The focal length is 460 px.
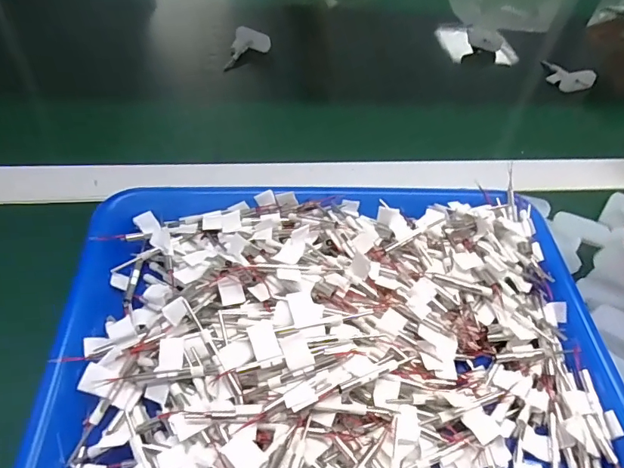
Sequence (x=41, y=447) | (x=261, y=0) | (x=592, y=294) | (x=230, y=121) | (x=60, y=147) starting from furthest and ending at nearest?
1. (x=230, y=121)
2. (x=261, y=0)
3. (x=60, y=147)
4. (x=592, y=294)
5. (x=41, y=447)

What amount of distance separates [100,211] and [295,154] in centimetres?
74.6

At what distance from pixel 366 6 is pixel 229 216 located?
0.810 m

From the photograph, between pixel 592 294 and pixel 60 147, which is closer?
pixel 592 294

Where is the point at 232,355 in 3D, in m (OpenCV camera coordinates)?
(-0.043, 0.066, 0.250)

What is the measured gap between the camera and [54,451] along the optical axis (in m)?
0.242

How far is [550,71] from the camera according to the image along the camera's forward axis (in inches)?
21.19

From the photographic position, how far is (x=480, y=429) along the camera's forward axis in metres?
0.253

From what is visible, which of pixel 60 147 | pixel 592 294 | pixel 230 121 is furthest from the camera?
pixel 230 121

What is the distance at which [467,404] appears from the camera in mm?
250

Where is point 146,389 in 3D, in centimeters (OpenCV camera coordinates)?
(-9.4, 8.8, 25.9)

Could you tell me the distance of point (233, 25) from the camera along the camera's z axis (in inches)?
39.44

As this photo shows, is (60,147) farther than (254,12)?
No

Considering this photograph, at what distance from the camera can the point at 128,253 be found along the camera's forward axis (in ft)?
1.074

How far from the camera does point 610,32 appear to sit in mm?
1062

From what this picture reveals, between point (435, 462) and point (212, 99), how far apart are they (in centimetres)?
95.7

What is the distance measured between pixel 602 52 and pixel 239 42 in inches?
38.29

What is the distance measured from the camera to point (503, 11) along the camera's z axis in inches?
28.52

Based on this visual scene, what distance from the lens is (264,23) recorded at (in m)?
0.993

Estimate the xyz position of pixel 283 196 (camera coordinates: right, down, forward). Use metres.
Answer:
(-0.021, -0.028, 0.339)

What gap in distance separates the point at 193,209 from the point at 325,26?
805mm

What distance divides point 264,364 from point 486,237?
18.9 centimetres

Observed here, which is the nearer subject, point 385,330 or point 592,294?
point 385,330
